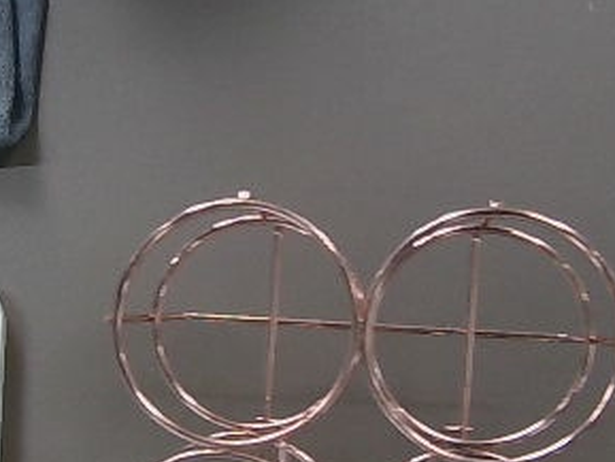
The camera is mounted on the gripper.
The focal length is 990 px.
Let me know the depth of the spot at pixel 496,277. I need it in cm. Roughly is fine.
51 cm
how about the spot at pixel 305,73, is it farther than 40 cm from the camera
yes
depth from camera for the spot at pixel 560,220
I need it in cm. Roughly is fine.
52 cm
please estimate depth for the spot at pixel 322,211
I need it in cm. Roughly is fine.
54 cm
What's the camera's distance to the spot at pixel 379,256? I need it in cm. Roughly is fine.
52 cm
